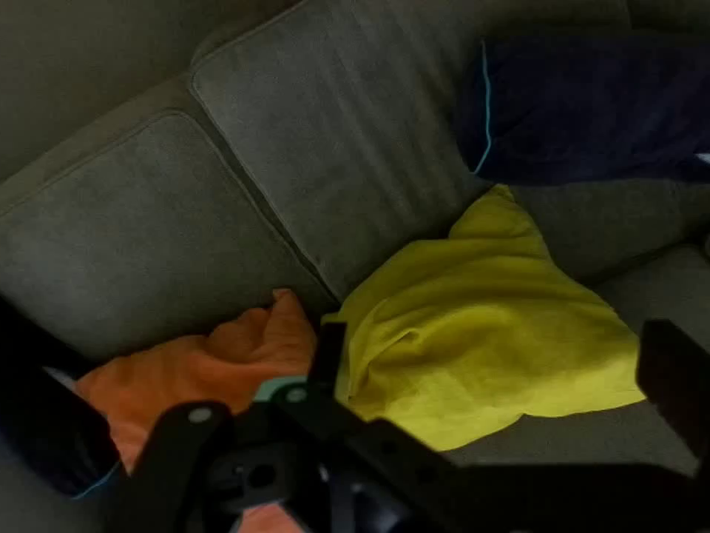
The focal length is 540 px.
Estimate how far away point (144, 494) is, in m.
0.087
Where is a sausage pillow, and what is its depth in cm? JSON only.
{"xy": [628, 112], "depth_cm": 62.4}
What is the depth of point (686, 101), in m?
0.621
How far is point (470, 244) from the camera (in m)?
0.779
